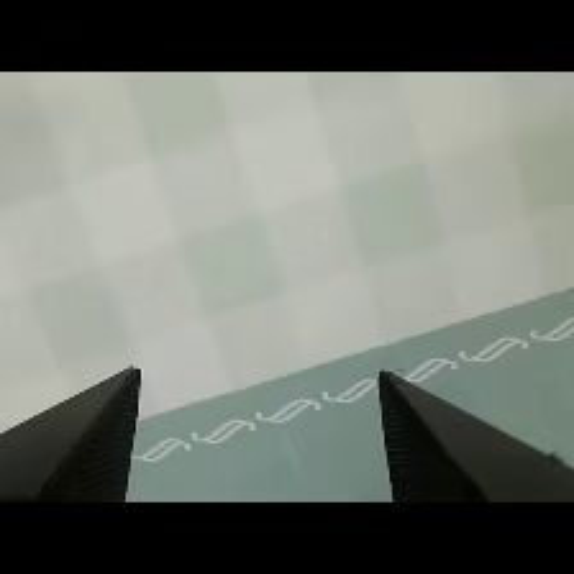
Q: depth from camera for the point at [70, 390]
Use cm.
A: 30.4 centimetres
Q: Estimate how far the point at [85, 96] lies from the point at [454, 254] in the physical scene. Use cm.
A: 18.1 centimetres
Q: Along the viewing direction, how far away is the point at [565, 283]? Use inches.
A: 11.3 inches
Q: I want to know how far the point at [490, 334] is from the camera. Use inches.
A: 11.6 inches
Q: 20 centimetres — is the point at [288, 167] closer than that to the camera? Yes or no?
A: no
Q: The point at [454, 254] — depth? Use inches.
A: 11.2 inches
